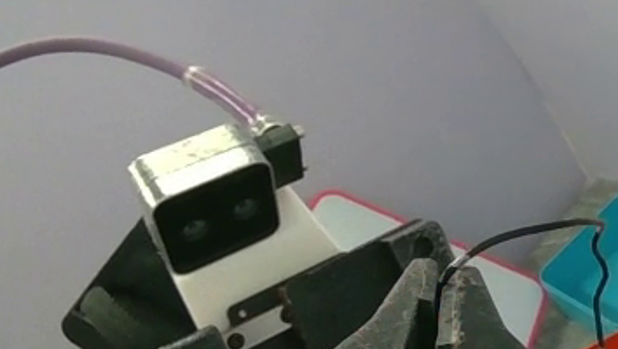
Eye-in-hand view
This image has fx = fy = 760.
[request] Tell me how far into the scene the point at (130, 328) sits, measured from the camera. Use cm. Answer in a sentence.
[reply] The depth is 33.7 cm.
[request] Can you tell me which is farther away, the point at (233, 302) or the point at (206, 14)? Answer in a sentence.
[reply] It would be the point at (206, 14).
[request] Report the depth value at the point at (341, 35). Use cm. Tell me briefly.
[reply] About 93.0 cm from the camera.
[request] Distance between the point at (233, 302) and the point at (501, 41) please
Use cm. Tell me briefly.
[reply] approx 81.0 cm
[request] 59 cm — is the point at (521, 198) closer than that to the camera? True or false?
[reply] False.
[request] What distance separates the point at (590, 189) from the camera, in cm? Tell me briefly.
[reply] 104.8 cm from the camera.
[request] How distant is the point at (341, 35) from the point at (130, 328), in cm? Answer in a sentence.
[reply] It's about 64.7 cm.
